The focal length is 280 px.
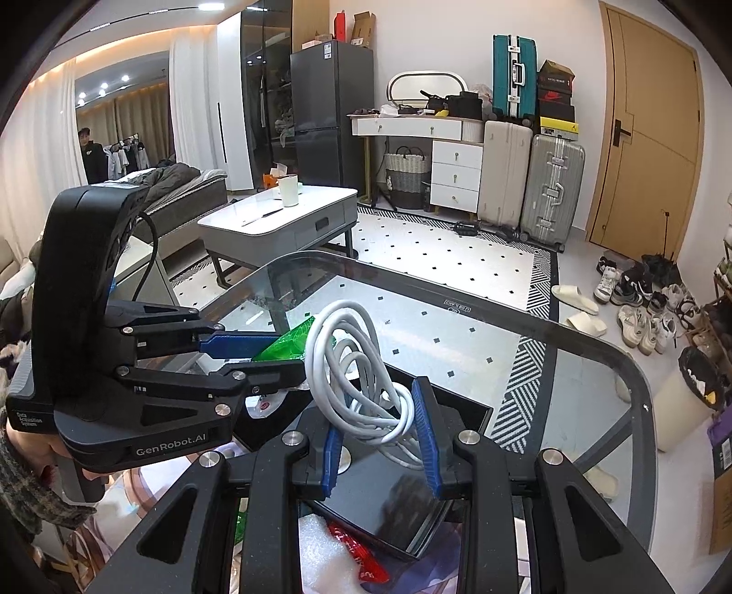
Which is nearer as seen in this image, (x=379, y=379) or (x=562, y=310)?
(x=379, y=379)

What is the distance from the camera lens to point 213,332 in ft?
0.512

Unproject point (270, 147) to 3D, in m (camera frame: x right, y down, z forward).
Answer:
(-1.122, -1.738, 2.348)

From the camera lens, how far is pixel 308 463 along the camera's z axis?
2.87 inches

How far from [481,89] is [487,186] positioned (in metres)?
0.771

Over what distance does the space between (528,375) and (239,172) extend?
11.426ft

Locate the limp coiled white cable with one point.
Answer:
(352,366)

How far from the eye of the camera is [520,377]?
2.612 feet

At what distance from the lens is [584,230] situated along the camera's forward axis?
171.9 centimetres

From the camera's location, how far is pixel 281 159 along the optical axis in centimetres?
236.9

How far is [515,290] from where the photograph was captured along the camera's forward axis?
3.879 feet

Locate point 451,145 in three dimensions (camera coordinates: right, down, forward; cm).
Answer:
(46.6, -110.5, 153.8)

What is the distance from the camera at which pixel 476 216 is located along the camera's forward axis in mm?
1769

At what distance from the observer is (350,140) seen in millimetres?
1909

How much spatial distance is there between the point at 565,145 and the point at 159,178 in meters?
2.577

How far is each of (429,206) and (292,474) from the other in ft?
6.924

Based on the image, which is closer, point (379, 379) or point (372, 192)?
point (379, 379)

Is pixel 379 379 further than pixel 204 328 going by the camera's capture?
No
